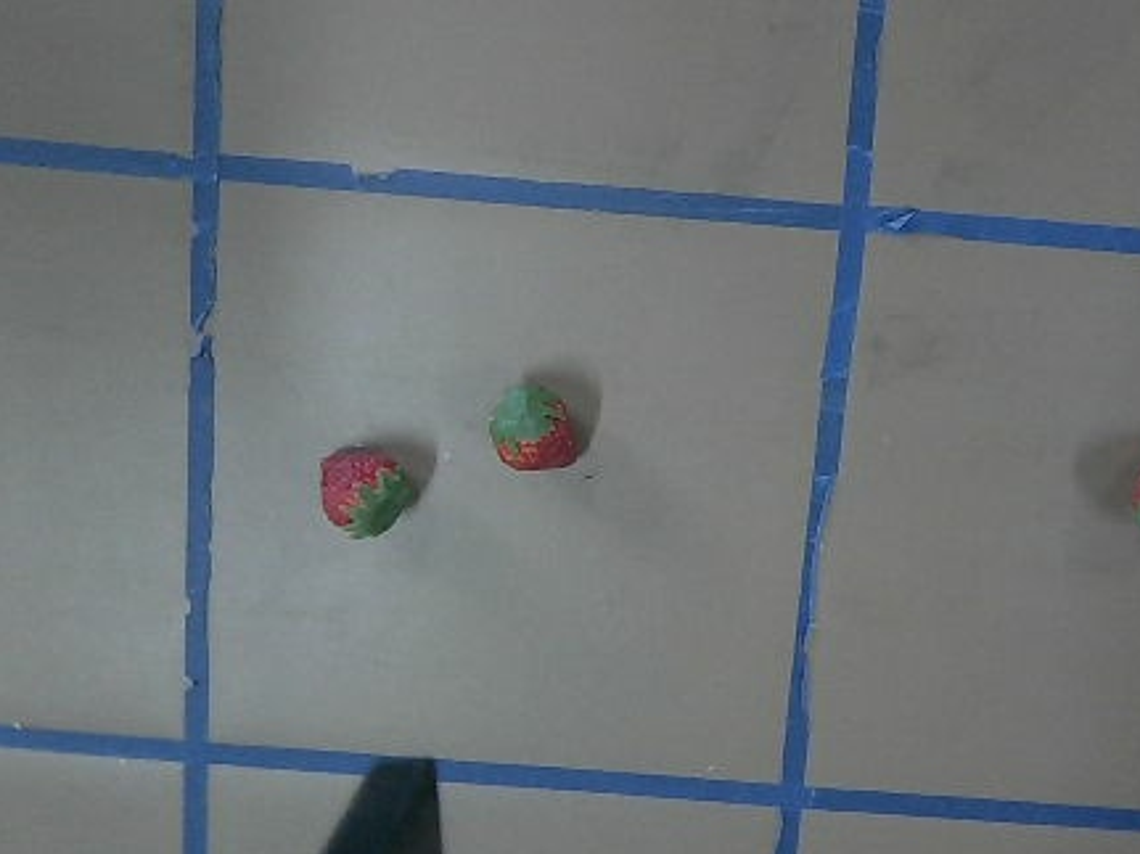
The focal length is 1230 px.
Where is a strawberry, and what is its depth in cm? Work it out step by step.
Location: (530, 421)
Edges: (518, 387), (543, 468)
Size in the image = sqrt((543 - 518)^2 + (468 - 387)^2) = 85 px
True size ≈ 3.1 cm
Distance from the camera = focal length * true size / size in the image = 1230 * 3.1 / 85 = 44.9 cm
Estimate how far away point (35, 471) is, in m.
0.48
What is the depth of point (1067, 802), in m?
0.51
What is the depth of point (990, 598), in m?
0.49
